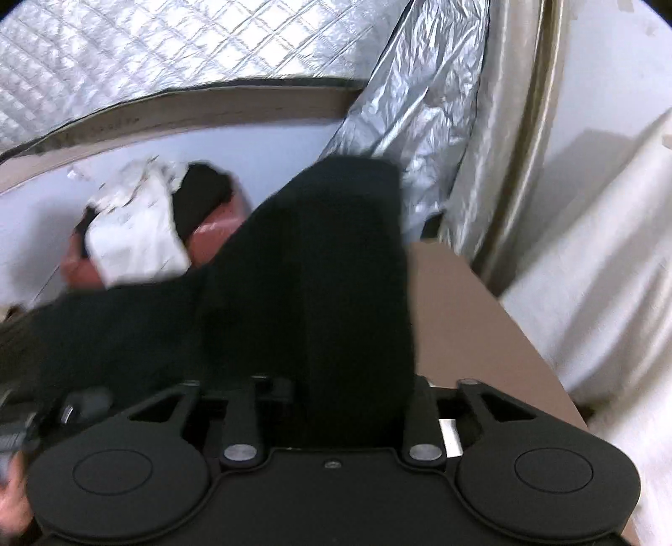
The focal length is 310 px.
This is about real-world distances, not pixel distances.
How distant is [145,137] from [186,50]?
23.5cm

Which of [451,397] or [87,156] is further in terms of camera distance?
[87,156]

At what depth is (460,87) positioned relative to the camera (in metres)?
0.61

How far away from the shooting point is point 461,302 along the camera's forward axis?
522mm

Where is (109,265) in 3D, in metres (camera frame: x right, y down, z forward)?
(-0.364, -0.049, 0.440)

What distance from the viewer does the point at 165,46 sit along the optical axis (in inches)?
14.82

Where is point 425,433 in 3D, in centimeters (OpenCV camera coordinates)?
(2.2, 3.1, 6.5)

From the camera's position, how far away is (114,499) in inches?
1.48

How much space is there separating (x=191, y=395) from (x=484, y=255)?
932mm

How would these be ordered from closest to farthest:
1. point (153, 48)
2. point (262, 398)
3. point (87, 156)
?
1. point (262, 398)
2. point (153, 48)
3. point (87, 156)

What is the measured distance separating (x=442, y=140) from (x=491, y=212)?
26.7 centimetres

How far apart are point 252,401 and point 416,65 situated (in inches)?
30.76

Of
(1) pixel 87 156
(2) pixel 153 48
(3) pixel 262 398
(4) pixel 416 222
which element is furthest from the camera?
(4) pixel 416 222

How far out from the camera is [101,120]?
474 millimetres

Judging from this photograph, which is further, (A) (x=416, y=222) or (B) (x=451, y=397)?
(A) (x=416, y=222)

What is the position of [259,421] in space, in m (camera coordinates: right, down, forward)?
(-0.016, 0.030, 0.071)

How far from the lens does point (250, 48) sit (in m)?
0.42

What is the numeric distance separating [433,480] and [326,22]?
0.64 metres

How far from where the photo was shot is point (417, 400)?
8.0 centimetres

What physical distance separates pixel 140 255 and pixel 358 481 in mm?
516

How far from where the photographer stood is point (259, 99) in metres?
0.59

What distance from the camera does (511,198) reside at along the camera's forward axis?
787 mm

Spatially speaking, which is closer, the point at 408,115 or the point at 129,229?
the point at 129,229
